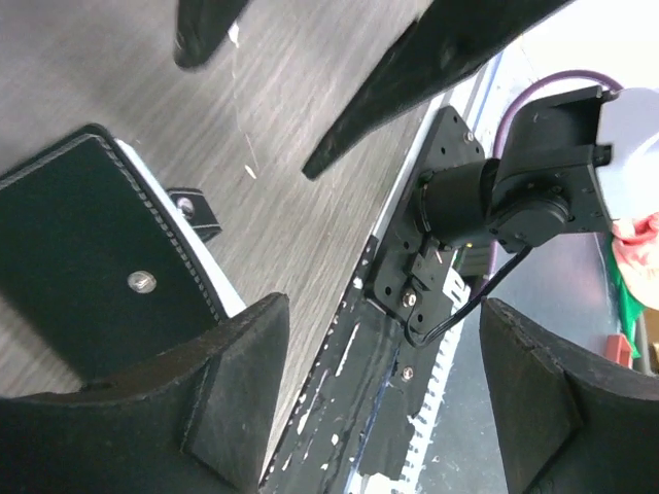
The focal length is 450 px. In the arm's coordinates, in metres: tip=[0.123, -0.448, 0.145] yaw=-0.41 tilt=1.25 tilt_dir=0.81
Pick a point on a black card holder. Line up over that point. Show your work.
Black card holder: pixel (64, 226)
Spot straight below the gripper: (217, 321)
Gap right in the image: about -0.081 m
Gap up in the image: about 0.025 m
Image right, in the arm's axes = (cos(yaw), sin(yaw)) = (cos(-0.41), sin(-0.41)) = (0.917, -0.399)
Image up, in the arm's axes = (-sin(yaw), cos(yaw)) = (0.399, 0.917)
Move = gap right * image right + gap up * image up = -0.081 * (0.917, -0.399) + 0.025 * (0.399, 0.917) = (-0.064, 0.055) m
Goal = tip + move = (0.123, -0.448) + (-0.064, 0.055) = (0.059, -0.393) m
Length of the move = sqrt((-0.064)^2 + 0.055^2) = 0.084 m
Lined up to begin with (within 0.02 m)? 0.084 >= 0.02, so no
